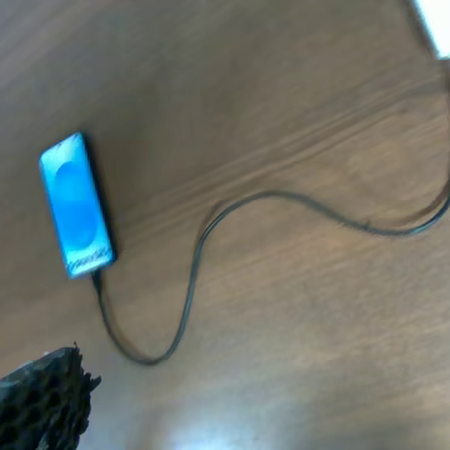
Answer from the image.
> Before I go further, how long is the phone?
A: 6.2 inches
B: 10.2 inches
A
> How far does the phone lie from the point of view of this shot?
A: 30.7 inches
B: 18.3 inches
B
